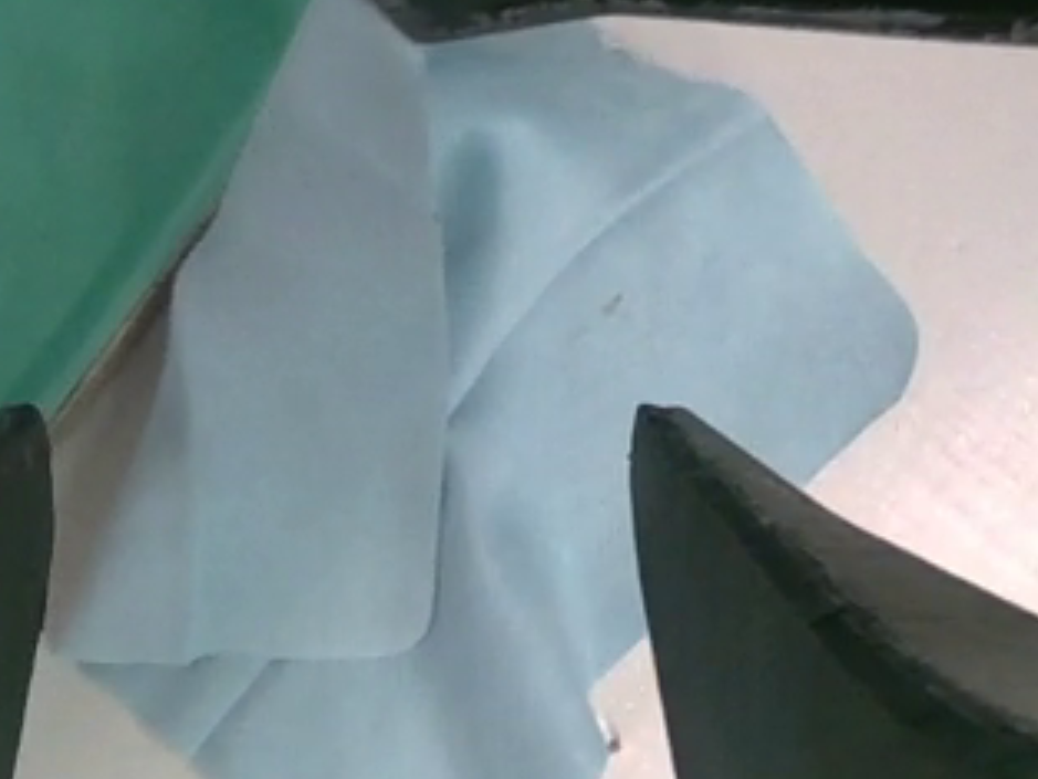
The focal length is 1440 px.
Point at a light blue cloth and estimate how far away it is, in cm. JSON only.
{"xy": [654, 276], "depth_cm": 22.1}
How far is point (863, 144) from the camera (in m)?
0.222
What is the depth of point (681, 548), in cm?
12.8
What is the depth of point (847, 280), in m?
0.220
